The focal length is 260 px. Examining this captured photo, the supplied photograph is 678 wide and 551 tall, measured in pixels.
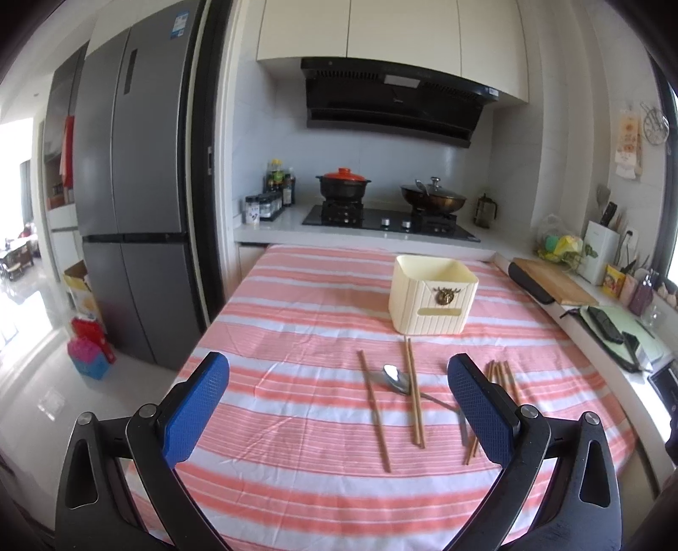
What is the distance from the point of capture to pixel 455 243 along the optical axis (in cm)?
95.3

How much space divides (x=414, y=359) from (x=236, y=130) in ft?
3.073

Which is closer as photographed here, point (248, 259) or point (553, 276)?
point (553, 276)

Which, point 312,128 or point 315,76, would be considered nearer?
point 315,76

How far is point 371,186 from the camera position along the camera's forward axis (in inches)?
54.93

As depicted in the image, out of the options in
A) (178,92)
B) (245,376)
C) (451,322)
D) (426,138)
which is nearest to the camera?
(245,376)

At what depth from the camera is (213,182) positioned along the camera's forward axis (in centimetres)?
78.0

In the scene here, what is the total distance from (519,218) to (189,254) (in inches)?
58.62

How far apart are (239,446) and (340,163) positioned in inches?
54.44

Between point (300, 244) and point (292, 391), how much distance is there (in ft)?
2.116

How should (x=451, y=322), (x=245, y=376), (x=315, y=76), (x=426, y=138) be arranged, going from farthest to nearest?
(x=426, y=138) → (x=315, y=76) → (x=451, y=322) → (x=245, y=376)

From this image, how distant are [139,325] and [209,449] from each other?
1.243 m

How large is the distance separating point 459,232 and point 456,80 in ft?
2.339

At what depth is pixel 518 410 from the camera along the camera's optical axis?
0.212 ft

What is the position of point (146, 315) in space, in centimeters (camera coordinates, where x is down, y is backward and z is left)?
(18.0, -107.1, 96.9)

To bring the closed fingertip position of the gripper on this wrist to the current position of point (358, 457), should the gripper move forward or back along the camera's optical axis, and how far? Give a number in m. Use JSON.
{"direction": "forward", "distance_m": 0.144}

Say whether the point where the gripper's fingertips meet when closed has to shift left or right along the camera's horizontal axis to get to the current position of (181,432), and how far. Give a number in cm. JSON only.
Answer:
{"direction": "left", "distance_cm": 5.1}

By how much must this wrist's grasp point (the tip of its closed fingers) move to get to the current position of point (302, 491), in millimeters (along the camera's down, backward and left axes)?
(204, -95, 38)

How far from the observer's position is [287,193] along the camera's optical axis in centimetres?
131.0

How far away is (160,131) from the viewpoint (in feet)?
2.288

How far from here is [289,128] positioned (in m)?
1.263

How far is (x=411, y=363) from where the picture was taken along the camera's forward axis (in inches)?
17.05

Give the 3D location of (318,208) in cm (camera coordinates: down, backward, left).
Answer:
(-36.5, -129.8, 9.2)

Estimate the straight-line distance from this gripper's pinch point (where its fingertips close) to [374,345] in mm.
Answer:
370

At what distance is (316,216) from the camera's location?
1131 millimetres

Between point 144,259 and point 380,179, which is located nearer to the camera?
point 144,259

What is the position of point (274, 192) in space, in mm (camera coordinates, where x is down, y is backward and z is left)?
(-416, -1169, 292)
